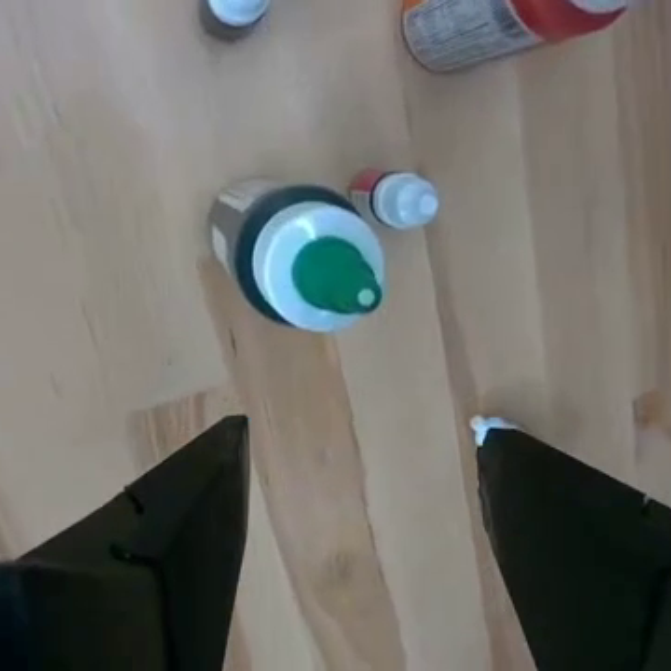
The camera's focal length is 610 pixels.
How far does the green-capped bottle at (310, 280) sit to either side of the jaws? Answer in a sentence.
It's 1.1 cm left.

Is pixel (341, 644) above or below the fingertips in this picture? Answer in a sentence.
Pixel (341, 644) appears below the fingertips in the picture.

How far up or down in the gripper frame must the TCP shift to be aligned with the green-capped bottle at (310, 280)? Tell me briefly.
2.5 cm up in the tool frame.

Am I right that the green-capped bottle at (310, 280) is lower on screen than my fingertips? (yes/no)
No.

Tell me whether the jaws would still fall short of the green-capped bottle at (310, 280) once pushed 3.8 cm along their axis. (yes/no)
no

